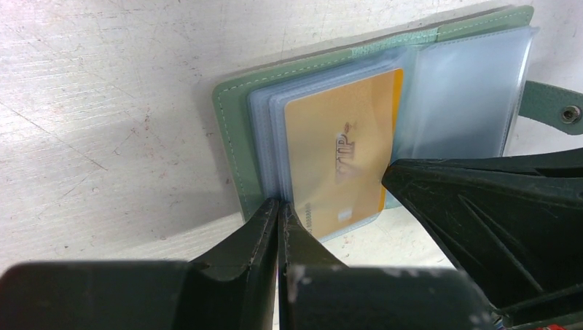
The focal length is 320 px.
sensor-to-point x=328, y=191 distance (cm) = 15.1
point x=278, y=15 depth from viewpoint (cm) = 11.5
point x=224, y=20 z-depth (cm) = 10.9
